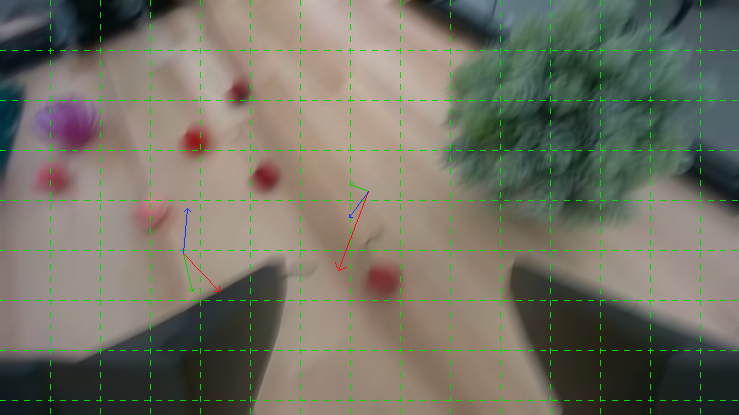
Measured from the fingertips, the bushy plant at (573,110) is 0.152 m away.
